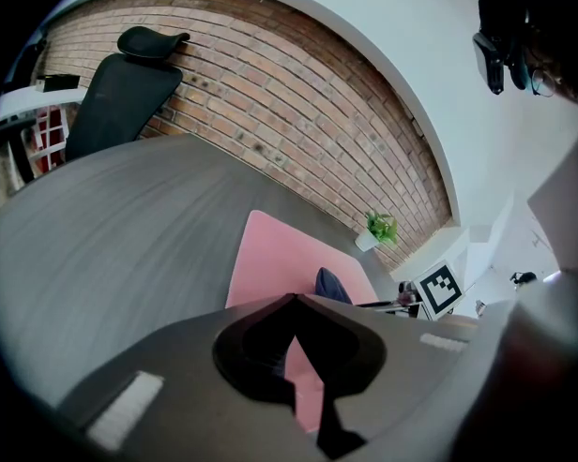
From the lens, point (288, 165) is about 58.7 cm away.
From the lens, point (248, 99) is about 41.7 cm away.
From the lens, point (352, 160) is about 58.3 cm away.
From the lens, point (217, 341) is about 4.3 cm away.
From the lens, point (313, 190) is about 66.4 cm away.
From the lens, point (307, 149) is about 54.9 cm away.
